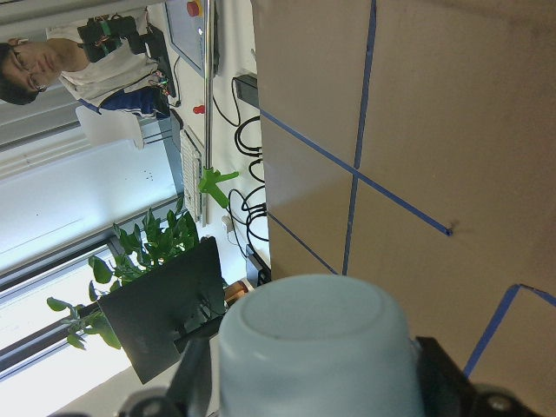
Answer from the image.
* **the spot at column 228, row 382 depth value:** 5 in
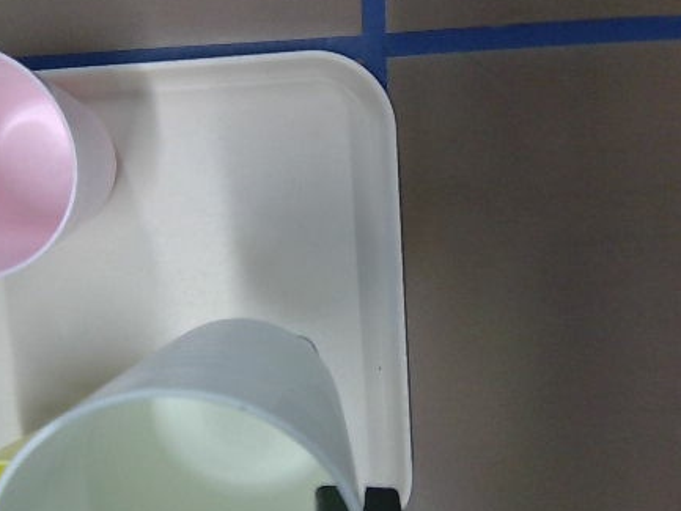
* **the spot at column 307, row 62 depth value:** 12 in
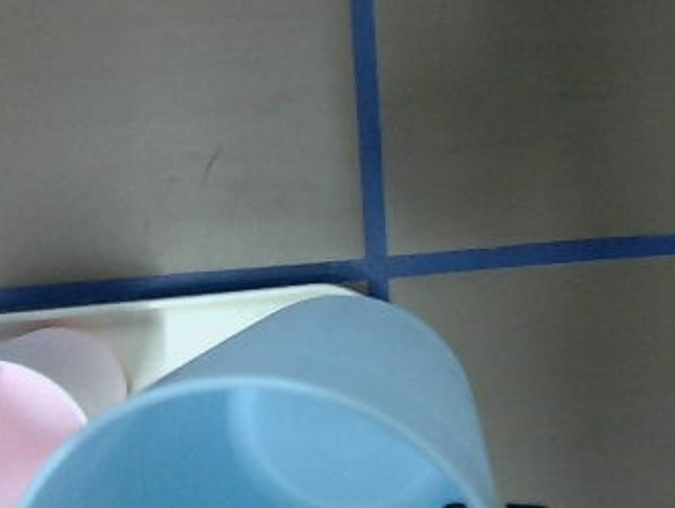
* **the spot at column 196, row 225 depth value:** 17 in
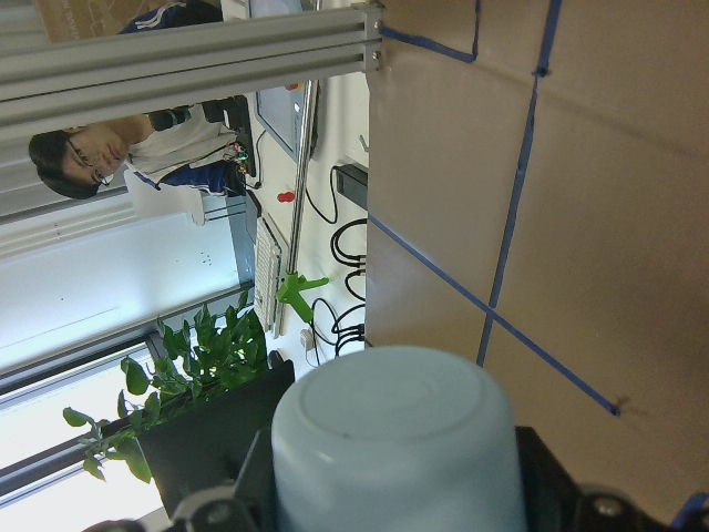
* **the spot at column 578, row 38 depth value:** 15 in
